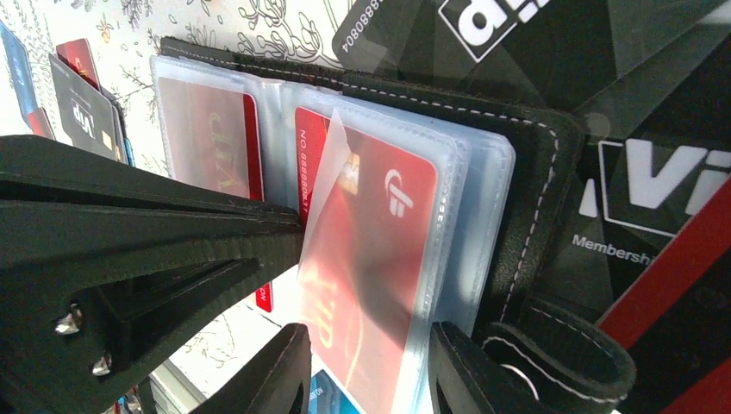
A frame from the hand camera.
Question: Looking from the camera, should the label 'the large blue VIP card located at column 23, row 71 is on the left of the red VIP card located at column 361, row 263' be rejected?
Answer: no

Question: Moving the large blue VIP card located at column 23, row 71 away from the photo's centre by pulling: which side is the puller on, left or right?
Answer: left

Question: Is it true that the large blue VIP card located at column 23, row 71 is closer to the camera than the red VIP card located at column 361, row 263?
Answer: no

